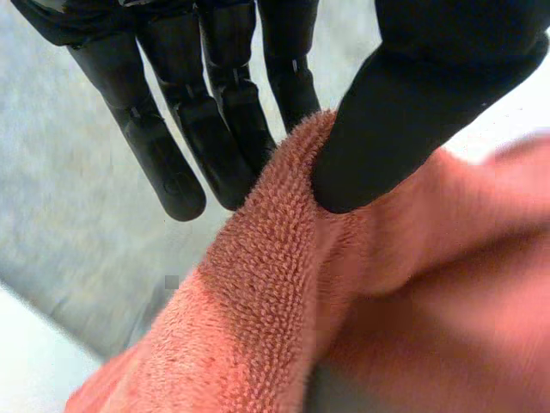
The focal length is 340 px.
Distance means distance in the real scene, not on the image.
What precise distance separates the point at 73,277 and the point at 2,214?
0.390 ft

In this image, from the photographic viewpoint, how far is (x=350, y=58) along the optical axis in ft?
1.737

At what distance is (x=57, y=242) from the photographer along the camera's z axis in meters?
0.453

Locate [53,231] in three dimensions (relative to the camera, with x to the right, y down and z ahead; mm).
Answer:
(-299, 29, 450)

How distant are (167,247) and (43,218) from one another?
0.164 m

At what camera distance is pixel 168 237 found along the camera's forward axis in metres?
0.489

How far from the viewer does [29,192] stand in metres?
0.438

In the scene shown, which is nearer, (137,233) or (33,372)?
(33,372)

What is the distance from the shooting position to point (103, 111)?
0.450 metres

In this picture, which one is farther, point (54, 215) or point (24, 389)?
point (54, 215)

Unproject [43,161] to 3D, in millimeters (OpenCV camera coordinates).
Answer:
(-305, -63, 438)

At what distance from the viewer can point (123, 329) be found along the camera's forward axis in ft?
1.596

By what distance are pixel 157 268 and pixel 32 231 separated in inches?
6.62

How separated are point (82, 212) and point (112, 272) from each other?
9.1cm

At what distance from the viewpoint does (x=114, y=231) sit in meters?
0.470

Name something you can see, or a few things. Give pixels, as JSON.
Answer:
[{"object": "orange cloth", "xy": [258, 302]}]

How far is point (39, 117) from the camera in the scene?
43.2cm

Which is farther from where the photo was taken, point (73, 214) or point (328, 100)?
point (328, 100)
